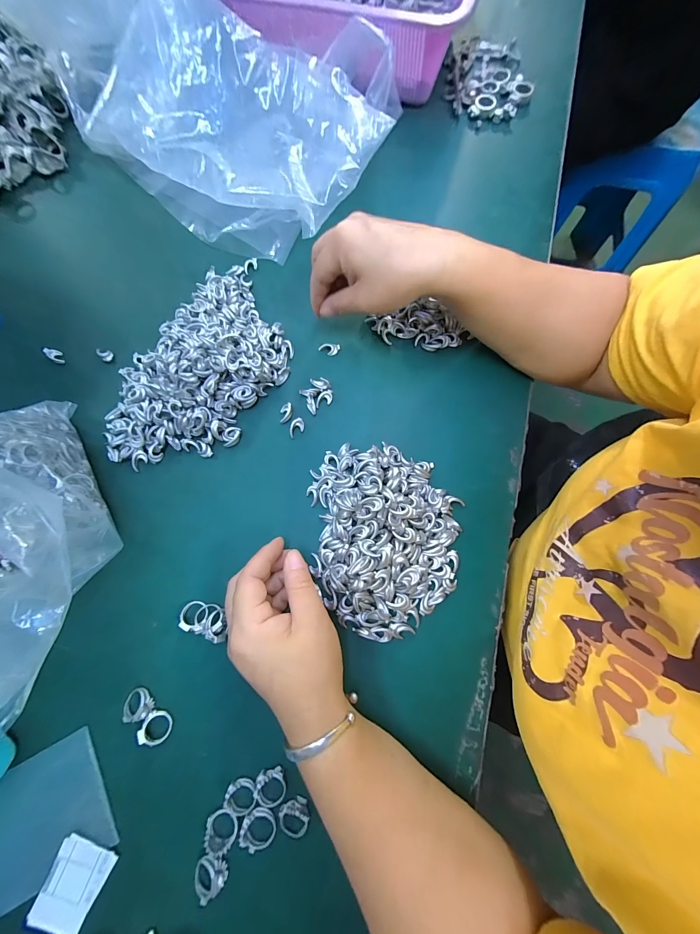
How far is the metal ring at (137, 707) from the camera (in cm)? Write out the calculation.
Opposite edges: (138, 687), (138, 722)
True size ≈ 2.8 cm
Size in the image = 722 - 687 = 35 px
Focal length ≈ 310 px
Distance from the camera = focal length * true size / size in the image = 310 * 2.8 / 35 = 24.8 cm
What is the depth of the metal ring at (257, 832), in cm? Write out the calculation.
Opposite edges: (257, 806), (257, 851)
True size ≈ 3.2 cm
Size in the image = 851 - 806 = 45 px
Distance from the camera = focal length * true size / size in the image = 310 * 3.2 / 45 = 22.0 cm
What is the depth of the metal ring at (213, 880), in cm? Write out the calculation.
Opposite edges: (216, 856), (200, 906)
True size ≈ 3.6 cm
Size in the image = sqrt((216 - 200)^2 + (906 - 856)^2) = 52 px
Distance from the camera = focal length * true size / size in the image = 310 * 3.6 / 52 = 21.5 cm
